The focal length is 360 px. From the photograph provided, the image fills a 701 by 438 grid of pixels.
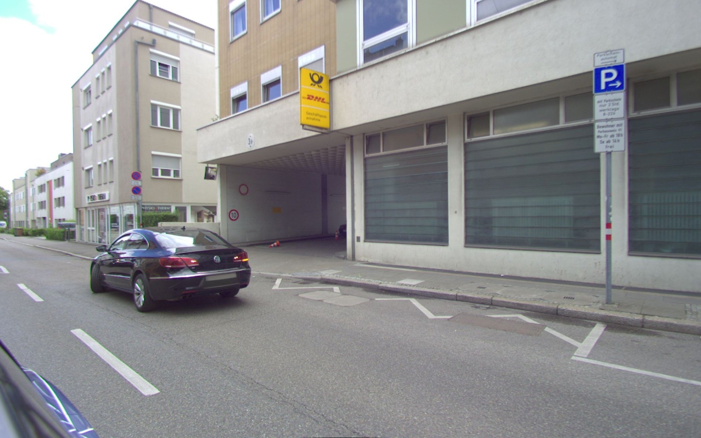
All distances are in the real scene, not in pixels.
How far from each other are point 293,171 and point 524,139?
14.4 m

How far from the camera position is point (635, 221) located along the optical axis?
7.12 meters

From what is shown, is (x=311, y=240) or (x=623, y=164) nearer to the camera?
(x=623, y=164)

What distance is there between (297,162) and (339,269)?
327 inches

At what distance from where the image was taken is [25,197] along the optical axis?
76.8m

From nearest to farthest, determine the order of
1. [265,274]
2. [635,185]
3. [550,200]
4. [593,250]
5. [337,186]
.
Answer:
[635,185] < [593,250] < [550,200] < [265,274] < [337,186]

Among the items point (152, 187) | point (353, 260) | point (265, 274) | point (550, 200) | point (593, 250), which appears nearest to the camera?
point (593, 250)

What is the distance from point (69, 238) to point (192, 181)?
47.3ft

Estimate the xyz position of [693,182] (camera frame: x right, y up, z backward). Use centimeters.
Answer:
(627, 62, -656)

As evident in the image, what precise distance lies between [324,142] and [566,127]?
295 inches

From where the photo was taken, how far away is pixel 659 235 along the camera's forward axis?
6.96 meters

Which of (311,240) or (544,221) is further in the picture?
(311,240)

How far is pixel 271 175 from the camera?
20117 mm

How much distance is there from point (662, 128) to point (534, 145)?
7.23ft

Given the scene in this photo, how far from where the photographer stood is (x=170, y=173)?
21.1 m

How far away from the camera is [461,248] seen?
9.46m

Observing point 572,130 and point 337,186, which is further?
point 337,186

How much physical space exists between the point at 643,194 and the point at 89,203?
1155 inches

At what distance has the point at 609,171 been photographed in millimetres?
7362

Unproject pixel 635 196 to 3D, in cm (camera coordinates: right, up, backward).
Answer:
(565, 41, -709)

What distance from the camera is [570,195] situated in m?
7.88

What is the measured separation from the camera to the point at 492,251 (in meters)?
8.92

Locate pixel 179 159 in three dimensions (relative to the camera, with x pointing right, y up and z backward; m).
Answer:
(-9.72, 3.33, -21.38)
